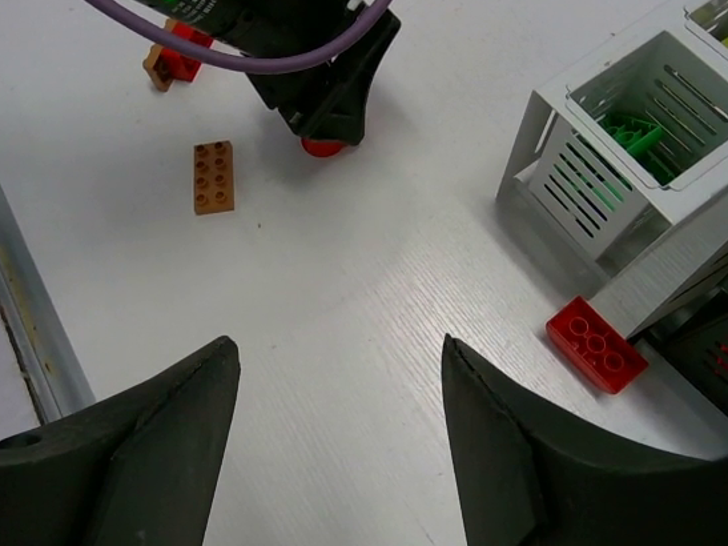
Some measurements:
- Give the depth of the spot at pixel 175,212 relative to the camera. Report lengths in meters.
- 0.439 m
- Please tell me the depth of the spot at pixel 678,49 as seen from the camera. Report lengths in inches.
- 12.0 in
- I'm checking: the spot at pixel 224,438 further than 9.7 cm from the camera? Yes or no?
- Yes
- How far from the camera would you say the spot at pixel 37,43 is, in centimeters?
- 52.2 cm
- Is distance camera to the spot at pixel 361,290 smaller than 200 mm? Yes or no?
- No
